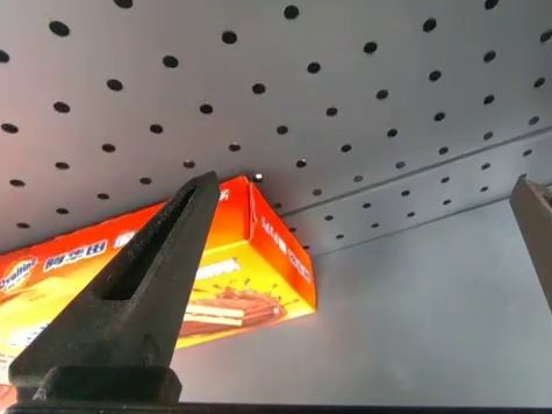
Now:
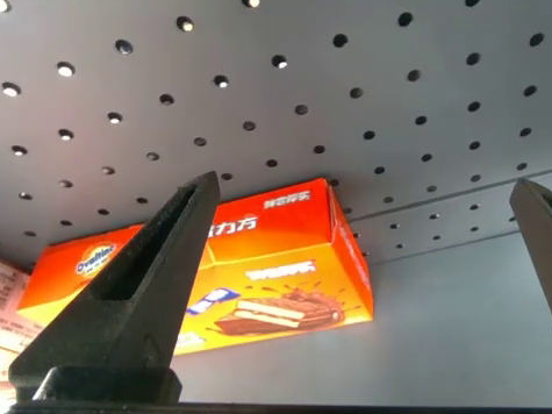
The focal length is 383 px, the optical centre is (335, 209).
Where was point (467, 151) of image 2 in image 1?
[386, 139]
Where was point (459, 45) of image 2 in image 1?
[353, 35]
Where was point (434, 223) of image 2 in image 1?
[369, 212]
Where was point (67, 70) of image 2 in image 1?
out of view
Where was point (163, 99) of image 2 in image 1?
[58, 107]
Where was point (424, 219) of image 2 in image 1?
[358, 208]
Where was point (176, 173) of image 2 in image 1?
[91, 181]
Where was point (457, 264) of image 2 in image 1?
[397, 250]
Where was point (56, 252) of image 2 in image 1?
out of view
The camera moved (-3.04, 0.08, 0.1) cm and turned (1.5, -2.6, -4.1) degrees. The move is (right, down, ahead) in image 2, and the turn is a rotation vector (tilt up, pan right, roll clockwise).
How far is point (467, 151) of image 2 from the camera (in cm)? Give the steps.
In image 1: (386, 139)
Lens distortion: small
Without the rotation = (386, 139) rotated by (-1.5, 2.6, 4.1) degrees = (408, 153)
Parallax in x = 408 − 467 = -59 px
Pixels from centre = 408 − 335 = 73 px
Depth = (focal length × move right − pixels from centre × move ahead) / parallax = (383 × (-3.04) − 73 × 0.1) / (-59) = (-1164.32 − 7.3) / (-59) = -1171.62 / (-59) = 19.9 cm
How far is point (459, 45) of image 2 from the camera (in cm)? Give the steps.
In image 1: (353, 35)
Lens distortion: small
Without the rotation = (353, 35) rotated by (-1.5, 2.6, 4.1) degrees = (382, 49)
Parallax in x = 382 − 459 = -77 px
Pixels from centre = 382 − 335 = 47 px
Depth = (focal length × move right − pixels from centre × move ahead) / parallax = (383 × (-3.04) − 47 × 0.1) / (-77) = (-1164.32 − 4.7) / (-77) = -1169.02 / (-77) = 15.2 cm
